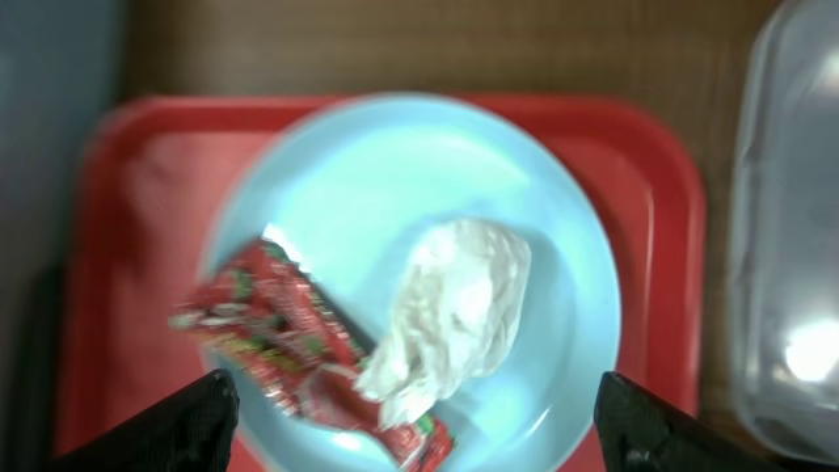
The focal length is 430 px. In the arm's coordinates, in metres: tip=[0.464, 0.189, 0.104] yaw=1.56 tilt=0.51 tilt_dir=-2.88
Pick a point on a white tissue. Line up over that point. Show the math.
White tissue: pixel (455, 312)
Where the gripper would land: (445, 328)
Gap right in the image ≈ 0.004 m
Gap up in the image ≈ 0.007 m
Image right, in the arm's axes = (cos(yaw), sin(yaw)) = (cos(1.56), sin(1.56)) = (0.011, 1.000)
Image up, in the arm's axes = (-sin(yaw), cos(yaw)) = (-1.000, 0.011)
Move = gap right · image right + gap up · image up = 0.004 · (0.011, 1.000) + 0.007 · (-1.000, 0.011) = (-0.007, 0.004) m
Goal = tip + move = (0.464, 0.189) + (-0.007, 0.004) = (0.457, 0.193) m
Length of the move = √((-0.007)² + 0.004²) = 0.008 m
Already lined up (within 0.02 m)? 0.008 < 0.02, so yes
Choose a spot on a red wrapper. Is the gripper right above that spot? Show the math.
Red wrapper: pixel (254, 315)
Where the gripper would land: (445, 328)
Gap right in the image ≈ -0.090 m
Gap up in the image ≈ 0.003 m
Image right, in the arm's axes = (cos(yaw), sin(yaw)) = (cos(1.56), sin(1.56)) = (0.011, 1.000)
Image up, in the arm's axes = (-sin(yaw), cos(yaw)) = (-1.000, 0.011)
Move = gap right · image right + gap up · image up = -0.090 · (0.011, 1.000) + 0.003 · (-1.000, 0.011) = (-0.004, -0.090) m
Goal = tip + move = (0.464, 0.189) + (-0.004, -0.090) = (0.460, 0.099) m
Length of the move = √((-0.004)² + (-0.090)²) = 0.090 m
Lined up (within 0.02 m)? 0.090 ≥ 0.02, so no
